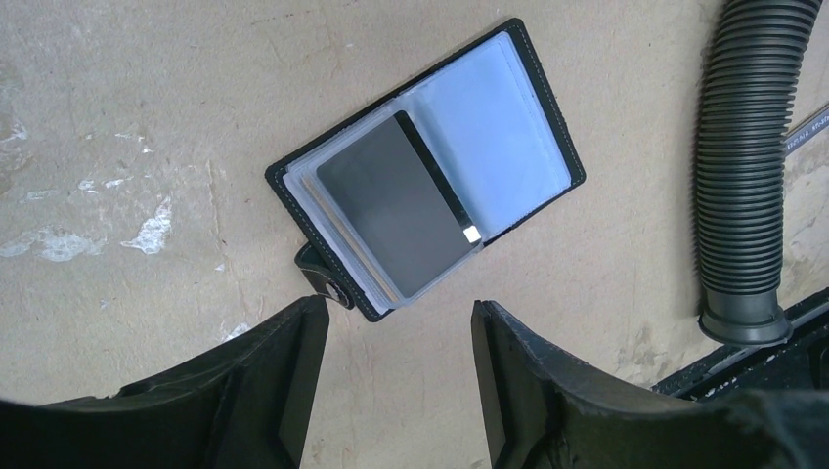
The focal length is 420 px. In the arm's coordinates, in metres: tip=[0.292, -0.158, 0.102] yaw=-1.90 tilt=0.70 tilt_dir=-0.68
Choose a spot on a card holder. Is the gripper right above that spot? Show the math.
Card holder: at (413, 185)
Going straight down, the gripper lands at: (363, 254)
Gap right in the image: about 0.026 m
Gap up in the image: about 0.036 m
Image right, in the arm's axes = (cos(yaw), sin(yaw)) = (cos(-1.90), sin(-1.90)) = (-0.323, -0.946)
Image up, in the arm's axes = (-sin(yaw), cos(yaw)) = (0.946, -0.323)
Move = gap right * image right + gap up * image up = 0.026 * (-0.323, -0.946) + 0.036 * (0.946, -0.323) = (0.026, -0.036) m
Target = tip + move = (0.292, -0.158) + (0.026, -0.036) = (0.318, -0.194) m
Length of the move = sqrt(0.026^2 + (-0.036)^2) = 0.044 m
Lined up (within 0.02 m)? 0.044 >= 0.02, so no
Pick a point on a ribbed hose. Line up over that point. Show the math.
Ribbed hose: at (763, 33)
Going straight down, the gripper lands at: (363, 254)
Gap right in the image: about 0.231 m
Gap up in the image: about 0.122 m
Image right, in the arm's axes = (cos(yaw), sin(yaw)) = (cos(-1.90), sin(-1.90)) = (-0.323, -0.946)
Image up, in the arm's axes = (-sin(yaw), cos(yaw)) = (0.946, -0.323)
Move = gap right * image right + gap up * image up = 0.231 * (-0.323, -0.946) + 0.122 * (0.946, -0.323) = (0.041, -0.258) m
Target = tip + move = (0.292, -0.158) + (0.041, -0.258) = (0.333, -0.416) m
Length of the move = sqrt(0.041^2 + (-0.258)^2) = 0.261 m
Lined up to begin with (within 0.02 m)? 0.261 >= 0.02, so no
